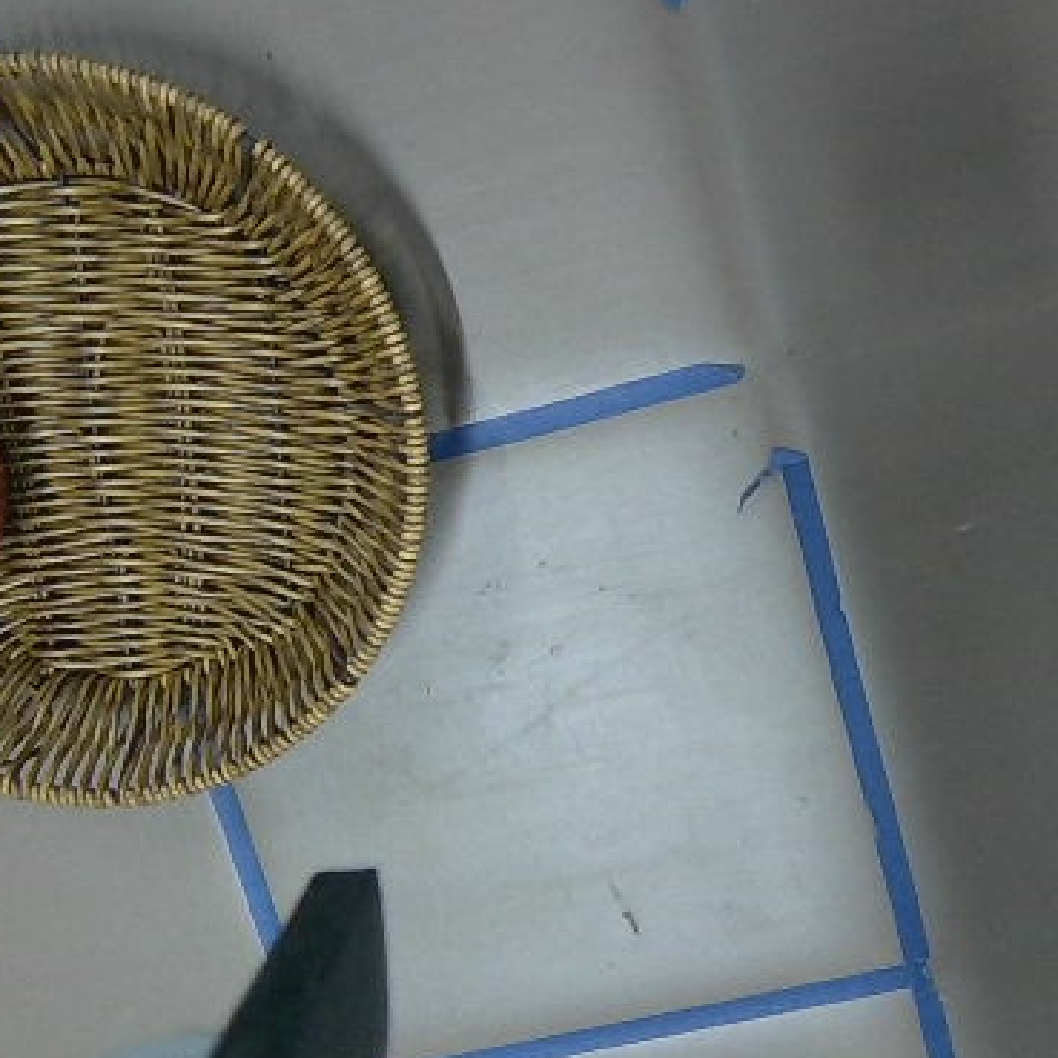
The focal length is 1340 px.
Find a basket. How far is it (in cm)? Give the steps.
Location: (50, 245)
Edge pixels: (77, 61), (77, 801)
Span in the image = 801 - 61 = 740 px
True span ~ 25.0 cm
Depth = focal length * true span / span in the image = 1340 * 25.0 / 740 = 45.3 cm
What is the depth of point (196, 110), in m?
0.415
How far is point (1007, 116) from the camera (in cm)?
43.6
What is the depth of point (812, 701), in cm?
48.3
